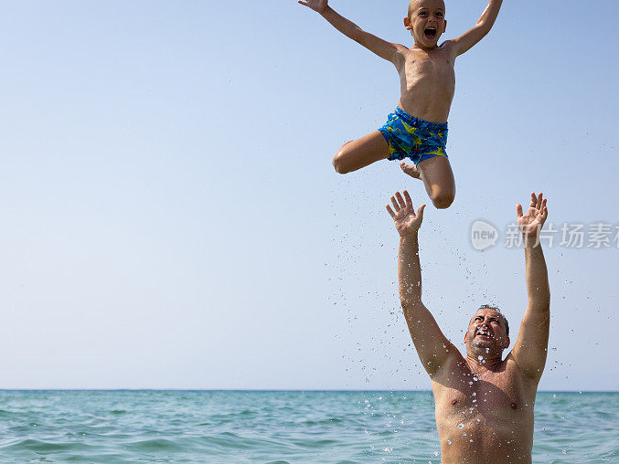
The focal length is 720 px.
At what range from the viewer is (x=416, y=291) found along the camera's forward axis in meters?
5.20

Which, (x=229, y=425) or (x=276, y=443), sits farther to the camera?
(x=229, y=425)

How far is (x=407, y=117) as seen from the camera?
5.31m

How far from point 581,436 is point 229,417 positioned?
7.59 metres

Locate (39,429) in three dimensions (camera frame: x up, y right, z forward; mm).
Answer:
(-3390, -4619, 12307)

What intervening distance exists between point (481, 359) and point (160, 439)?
686 centimetres

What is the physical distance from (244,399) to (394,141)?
2964 cm

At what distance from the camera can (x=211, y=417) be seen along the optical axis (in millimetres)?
16183

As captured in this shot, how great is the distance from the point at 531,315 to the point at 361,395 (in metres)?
36.9

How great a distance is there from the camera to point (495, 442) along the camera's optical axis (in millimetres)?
4833

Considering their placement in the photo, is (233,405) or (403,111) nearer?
(403,111)

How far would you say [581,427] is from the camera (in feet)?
45.3

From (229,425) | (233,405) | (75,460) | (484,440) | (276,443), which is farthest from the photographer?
(233,405)

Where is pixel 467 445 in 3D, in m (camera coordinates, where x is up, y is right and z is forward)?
(-1.44, 1.07, 4.86)

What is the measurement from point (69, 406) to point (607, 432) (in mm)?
16597

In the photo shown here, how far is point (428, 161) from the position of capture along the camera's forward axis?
5.26m

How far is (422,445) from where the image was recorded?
33.8 ft

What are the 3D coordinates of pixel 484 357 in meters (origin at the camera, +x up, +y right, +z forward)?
(-0.91, 1.27, 5.22)

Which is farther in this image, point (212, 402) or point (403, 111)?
point (212, 402)

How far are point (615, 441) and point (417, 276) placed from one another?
793 centimetres

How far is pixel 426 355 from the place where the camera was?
208 inches

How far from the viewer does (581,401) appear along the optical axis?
2878 centimetres

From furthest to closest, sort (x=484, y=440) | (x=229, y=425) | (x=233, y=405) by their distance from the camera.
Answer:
(x=233, y=405), (x=229, y=425), (x=484, y=440)
